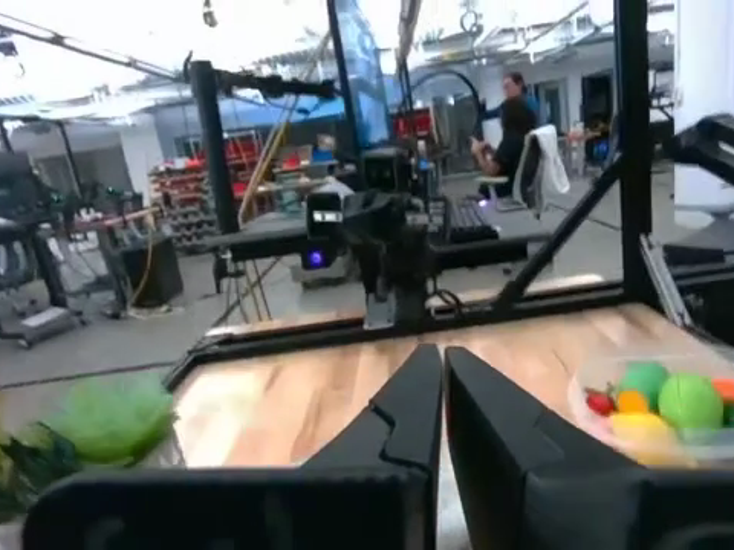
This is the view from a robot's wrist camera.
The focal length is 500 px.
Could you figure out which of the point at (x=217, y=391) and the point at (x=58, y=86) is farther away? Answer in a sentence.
The point at (x=58, y=86) is further away.
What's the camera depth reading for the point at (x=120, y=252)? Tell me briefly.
3.60 meters from the camera.
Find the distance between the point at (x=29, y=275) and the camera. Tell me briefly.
Roughly 3.74 meters.
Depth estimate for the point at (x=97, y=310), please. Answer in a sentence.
It's 3.76 meters away.
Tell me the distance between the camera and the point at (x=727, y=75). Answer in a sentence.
The depth is 3.24 meters.
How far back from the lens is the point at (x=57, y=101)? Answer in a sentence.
I'd say 4.19 meters.
